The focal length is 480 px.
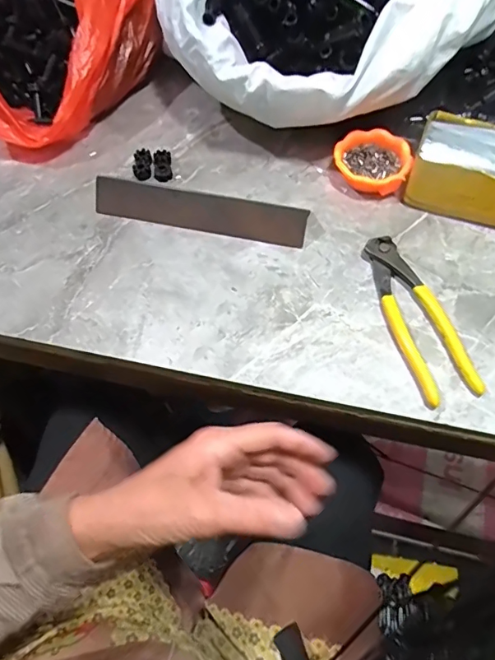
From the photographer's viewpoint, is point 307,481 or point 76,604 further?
point 76,604

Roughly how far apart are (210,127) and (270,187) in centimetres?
12.6

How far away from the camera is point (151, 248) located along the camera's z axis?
0.475 m

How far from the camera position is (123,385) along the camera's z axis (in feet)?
1.907

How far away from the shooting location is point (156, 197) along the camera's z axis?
496 millimetres

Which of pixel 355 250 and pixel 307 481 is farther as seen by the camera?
pixel 355 250

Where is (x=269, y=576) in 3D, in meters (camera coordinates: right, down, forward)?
(0.021, 0.237, 0.461)

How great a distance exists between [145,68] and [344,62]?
9.63 inches

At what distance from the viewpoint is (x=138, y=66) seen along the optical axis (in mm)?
573

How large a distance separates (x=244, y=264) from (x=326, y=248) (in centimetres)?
8.2

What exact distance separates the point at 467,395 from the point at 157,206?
13.52 inches

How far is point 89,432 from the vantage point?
1.800ft

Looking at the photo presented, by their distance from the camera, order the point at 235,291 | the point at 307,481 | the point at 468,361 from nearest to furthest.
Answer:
1. the point at 307,481
2. the point at 468,361
3. the point at 235,291

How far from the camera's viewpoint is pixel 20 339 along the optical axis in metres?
0.435

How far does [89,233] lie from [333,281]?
253 mm

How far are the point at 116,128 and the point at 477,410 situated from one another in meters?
0.495

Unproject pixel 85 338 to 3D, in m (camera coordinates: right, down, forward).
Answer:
(-0.145, 0.008, 0.426)

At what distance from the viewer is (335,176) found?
520 millimetres

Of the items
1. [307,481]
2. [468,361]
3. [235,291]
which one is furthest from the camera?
[235,291]

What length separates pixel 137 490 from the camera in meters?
0.312

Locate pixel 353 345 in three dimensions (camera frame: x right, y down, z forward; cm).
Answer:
(9.2, 1.3, 41.7)

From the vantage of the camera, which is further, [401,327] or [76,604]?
[76,604]

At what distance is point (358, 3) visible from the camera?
0.468 meters
